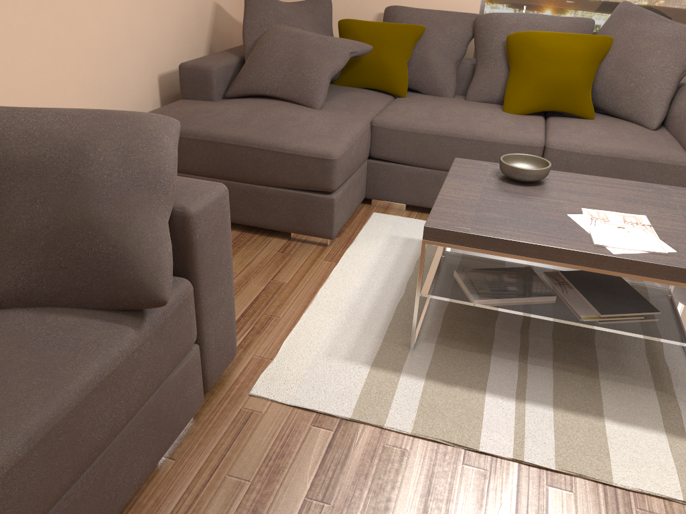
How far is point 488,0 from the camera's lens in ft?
14.4

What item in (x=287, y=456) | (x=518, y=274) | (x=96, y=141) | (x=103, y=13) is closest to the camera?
(x=96, y=141)

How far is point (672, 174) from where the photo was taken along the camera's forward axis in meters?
3.12

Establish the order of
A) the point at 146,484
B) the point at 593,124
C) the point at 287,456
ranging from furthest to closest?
the point at 593,124, the point at 287,456, the point at 146,484

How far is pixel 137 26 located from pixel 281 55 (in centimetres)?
89

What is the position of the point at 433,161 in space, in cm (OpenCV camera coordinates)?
(53, -56, 348)

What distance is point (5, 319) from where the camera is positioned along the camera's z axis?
4.94 feet

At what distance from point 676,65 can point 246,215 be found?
2.57 meters

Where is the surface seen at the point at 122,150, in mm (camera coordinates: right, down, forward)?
(-617, -297, 1660)

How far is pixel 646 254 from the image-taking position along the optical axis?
6.65 ft

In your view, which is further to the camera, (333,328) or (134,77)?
(134,77)

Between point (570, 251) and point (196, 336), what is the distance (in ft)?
4.24

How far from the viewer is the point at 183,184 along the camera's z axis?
1.89 m

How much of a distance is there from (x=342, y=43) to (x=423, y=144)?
86 cm

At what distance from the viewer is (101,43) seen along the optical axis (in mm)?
3328

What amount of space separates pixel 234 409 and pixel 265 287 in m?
0.84

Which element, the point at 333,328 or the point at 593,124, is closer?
the point at 333,328

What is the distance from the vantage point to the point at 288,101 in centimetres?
362

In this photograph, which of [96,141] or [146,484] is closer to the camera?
[96,141]

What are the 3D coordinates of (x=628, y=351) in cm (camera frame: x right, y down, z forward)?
(119, 39, 247)

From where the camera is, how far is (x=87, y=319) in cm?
155

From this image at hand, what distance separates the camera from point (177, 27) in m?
4.01

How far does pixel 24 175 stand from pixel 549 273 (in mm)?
1938
